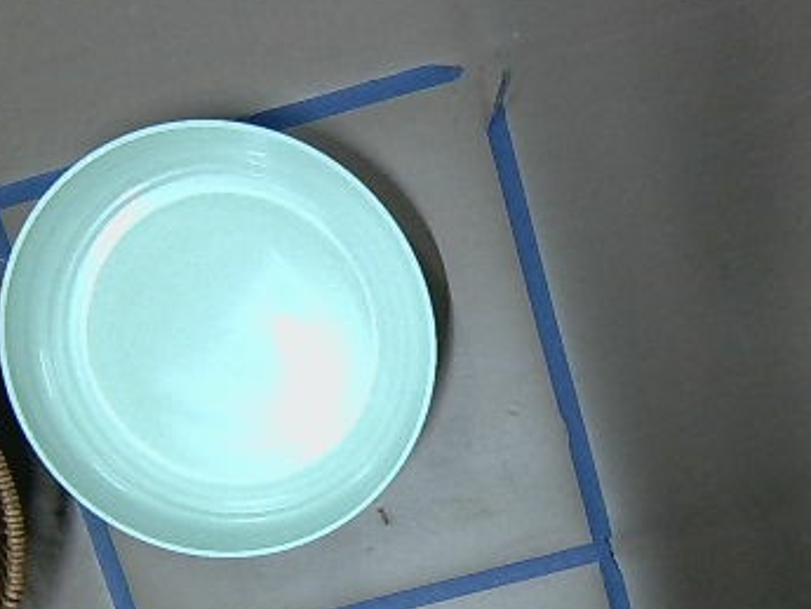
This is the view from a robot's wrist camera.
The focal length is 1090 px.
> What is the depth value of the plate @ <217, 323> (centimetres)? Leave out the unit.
50.7
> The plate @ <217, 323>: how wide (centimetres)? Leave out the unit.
19.6
